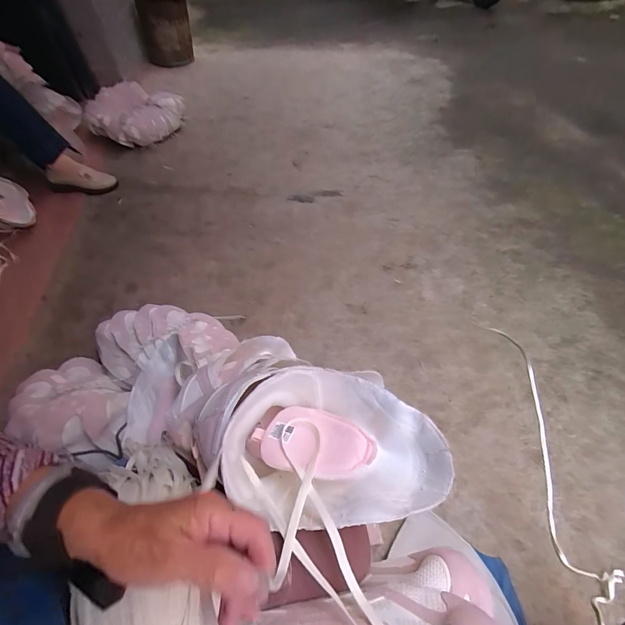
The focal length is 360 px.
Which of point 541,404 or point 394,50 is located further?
point 394,50

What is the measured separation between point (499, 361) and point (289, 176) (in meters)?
1.054

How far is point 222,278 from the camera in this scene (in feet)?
3.645

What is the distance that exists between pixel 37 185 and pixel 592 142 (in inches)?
92.88

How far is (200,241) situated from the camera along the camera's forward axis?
1302mm

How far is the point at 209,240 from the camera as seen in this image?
1.305m

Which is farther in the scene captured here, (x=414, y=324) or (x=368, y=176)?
(x=368, y=176)

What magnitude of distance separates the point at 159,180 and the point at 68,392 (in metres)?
1.021

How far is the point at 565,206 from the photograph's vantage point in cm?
129.8

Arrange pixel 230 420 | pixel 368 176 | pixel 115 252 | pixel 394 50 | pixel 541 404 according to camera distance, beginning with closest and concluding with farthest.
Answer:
1. pixel 230 420
2. pixel 541 404
3. pixel 115 252
4. pixel 368 176
5. pixel 394 50

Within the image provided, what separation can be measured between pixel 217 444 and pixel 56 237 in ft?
4.467

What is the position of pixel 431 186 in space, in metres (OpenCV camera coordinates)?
(0.437, -0.462, 1.327)

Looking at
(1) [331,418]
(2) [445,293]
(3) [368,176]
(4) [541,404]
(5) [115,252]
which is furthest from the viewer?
(3) [368,176]

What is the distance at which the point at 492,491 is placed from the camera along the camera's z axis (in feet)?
2.372

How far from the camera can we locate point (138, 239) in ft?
4.273

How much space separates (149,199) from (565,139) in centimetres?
178.3

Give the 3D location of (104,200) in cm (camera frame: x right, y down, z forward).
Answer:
(-84.0, -45.1, 144.7)

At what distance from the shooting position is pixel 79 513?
0.239 meters

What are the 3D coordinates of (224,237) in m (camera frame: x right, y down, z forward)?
(-0.317, -0.270, 1.295)

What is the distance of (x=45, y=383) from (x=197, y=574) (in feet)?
2.351

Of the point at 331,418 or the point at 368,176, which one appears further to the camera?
the point at 368,176

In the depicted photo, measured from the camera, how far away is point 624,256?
114.9cm

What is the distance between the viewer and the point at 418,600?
1.086 ft
